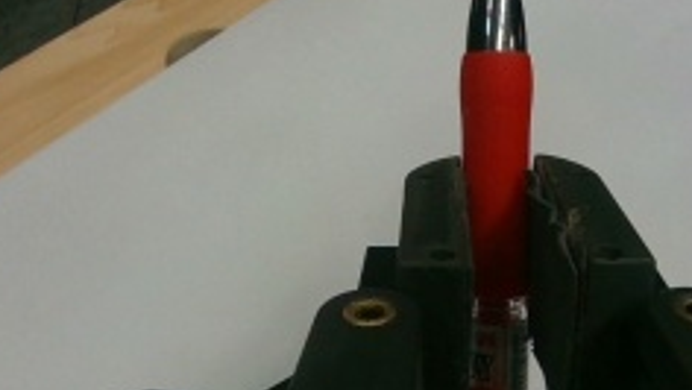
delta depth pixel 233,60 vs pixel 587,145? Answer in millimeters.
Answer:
By about 57 mm.
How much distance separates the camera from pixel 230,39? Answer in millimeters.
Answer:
Estimated at 371 mm.
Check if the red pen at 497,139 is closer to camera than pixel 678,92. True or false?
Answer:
true
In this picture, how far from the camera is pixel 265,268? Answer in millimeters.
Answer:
Somewhere near 272 mm.
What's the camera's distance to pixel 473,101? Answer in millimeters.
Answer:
Approximately 93 mm.
